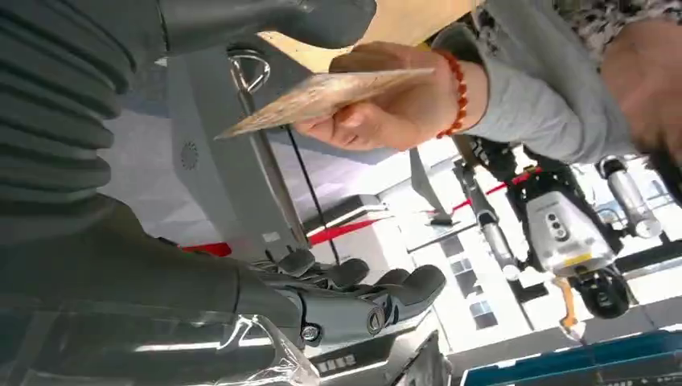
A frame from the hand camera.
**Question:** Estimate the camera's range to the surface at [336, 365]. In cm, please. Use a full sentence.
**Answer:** The distance between the lens and the surface at [336, 365] is 549 cm.

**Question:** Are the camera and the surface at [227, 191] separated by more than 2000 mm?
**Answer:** No

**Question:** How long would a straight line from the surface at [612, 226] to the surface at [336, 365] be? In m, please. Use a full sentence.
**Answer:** As the crow flies, the surface at [612, 226] to the surface at [336, 365] is 4.87 m.

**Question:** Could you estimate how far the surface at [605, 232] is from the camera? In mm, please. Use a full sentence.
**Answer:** The distance from the camera to the surface at [605, 232] is 1514 mm.

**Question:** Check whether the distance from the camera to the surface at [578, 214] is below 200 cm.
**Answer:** Yes

